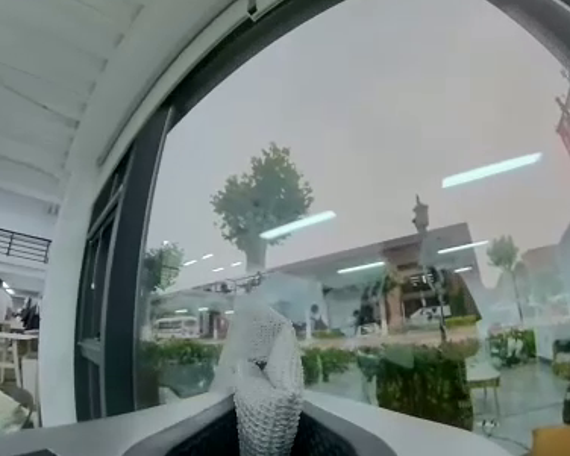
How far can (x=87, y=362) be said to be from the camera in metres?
1.054

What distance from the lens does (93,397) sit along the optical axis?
3.116 ft

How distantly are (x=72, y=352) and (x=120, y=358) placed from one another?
38.50 inches

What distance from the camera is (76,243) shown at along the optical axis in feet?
4.383

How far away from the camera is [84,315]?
43.97 inches

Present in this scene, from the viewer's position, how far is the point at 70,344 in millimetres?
1059

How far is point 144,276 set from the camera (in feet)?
2.801

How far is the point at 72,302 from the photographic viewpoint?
3.861ft

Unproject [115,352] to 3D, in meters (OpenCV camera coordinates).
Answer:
(-0.642, 0.446, 0.650)

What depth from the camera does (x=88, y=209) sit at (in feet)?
4.829

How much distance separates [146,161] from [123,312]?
75.6 centimetres

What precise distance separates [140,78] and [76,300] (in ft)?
5.022

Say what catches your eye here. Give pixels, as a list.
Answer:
- pane [441, 185]
- cloth [261, 382]

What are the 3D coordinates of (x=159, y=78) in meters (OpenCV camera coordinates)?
(-0.674, -0.866, 1.101)
